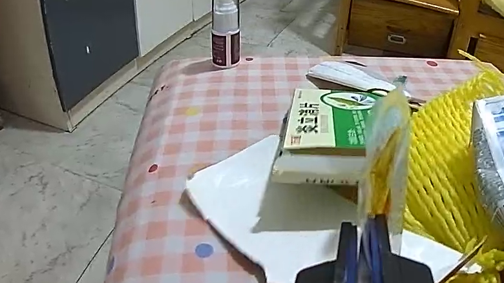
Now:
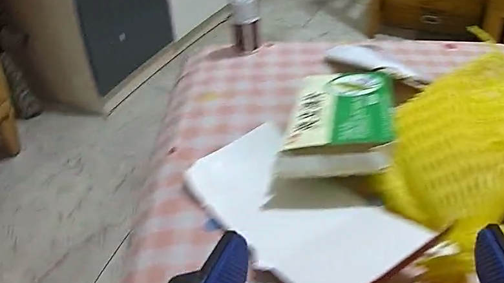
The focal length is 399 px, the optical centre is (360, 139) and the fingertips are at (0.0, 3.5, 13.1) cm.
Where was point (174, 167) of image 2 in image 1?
[157, 185]
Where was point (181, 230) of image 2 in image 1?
[171, 256]
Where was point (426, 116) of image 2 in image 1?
[429, 132]
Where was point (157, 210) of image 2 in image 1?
[141, 233]
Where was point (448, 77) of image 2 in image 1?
[446, 94]
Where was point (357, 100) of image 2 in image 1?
[355, 114]
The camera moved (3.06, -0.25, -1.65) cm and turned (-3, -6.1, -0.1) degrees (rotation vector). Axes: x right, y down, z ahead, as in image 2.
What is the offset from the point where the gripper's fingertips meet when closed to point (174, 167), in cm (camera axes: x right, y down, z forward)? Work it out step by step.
In image 1: (157, 185)
Lens distortion: too large to triangulate
Estimated depth ≈ 30.5 cm
Right of the camera ≈ -15.4 cm
Down from the camera ≈ 2.3 cm
From the fingertips = (right, down, depth) − fingertips = (-15.4, 2.3, 30.5) − (0.0, 3.5, 13.1) = (-15.4, -1.2, 17.4) cm
Is that point where the fingertips would close? no
